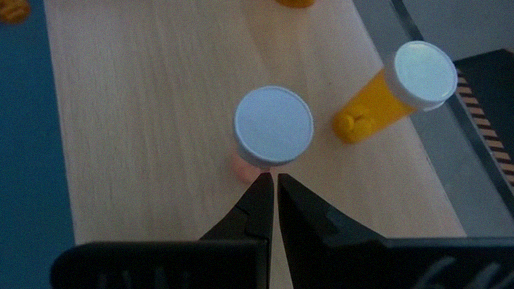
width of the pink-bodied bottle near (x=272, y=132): 2.7 cm
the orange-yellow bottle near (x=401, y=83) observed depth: 9.8 cm
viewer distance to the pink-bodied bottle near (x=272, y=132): 8.4 cm
